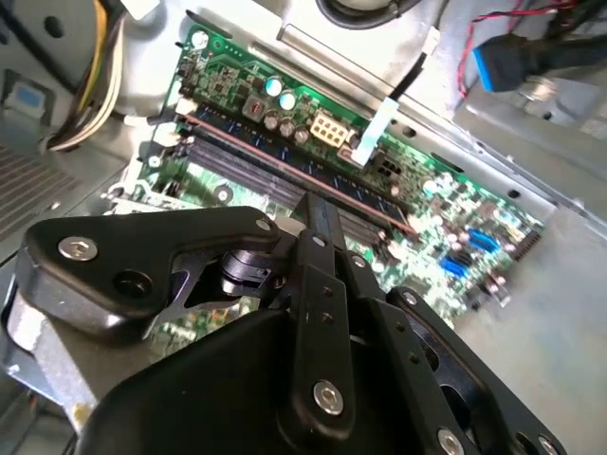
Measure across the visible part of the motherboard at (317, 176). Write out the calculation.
Real size ≈ 23.5 cm
Edges: (174, 121), (524, 255)
Apparent size = sqrt((524 - 174)^2 + (255 - 121)^2) = 375 px
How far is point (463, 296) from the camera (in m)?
0.269
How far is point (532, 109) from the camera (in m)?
0.158
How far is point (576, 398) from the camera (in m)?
0.188
